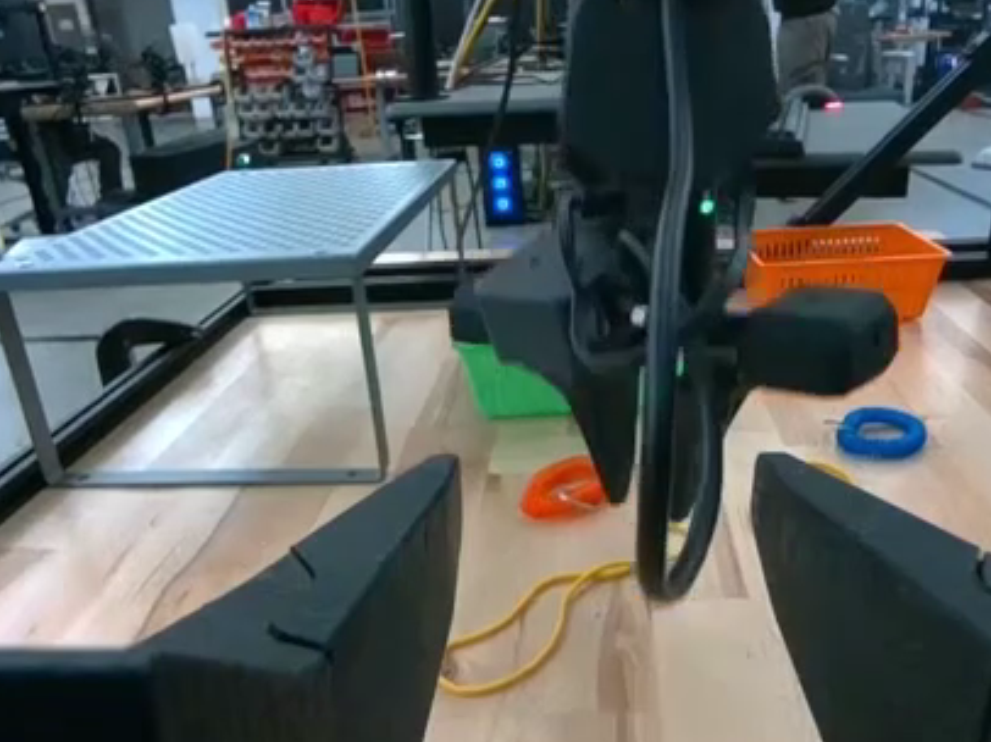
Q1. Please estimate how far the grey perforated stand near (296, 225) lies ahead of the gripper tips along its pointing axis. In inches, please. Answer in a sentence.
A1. Projected onto the approach axis, the distance from the fingertips to the grey perforated stand near (296, 225) comes to 14.7in.

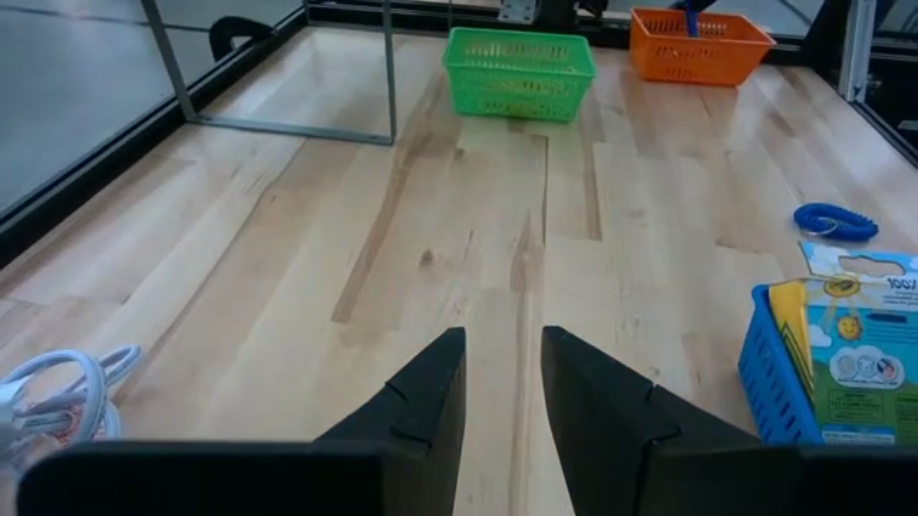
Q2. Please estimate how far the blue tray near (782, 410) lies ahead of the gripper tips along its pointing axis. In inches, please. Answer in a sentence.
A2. Projected onto the approach axis, the distance from the fingertips to the blue tray near (782, 410) comes to 3.2in.

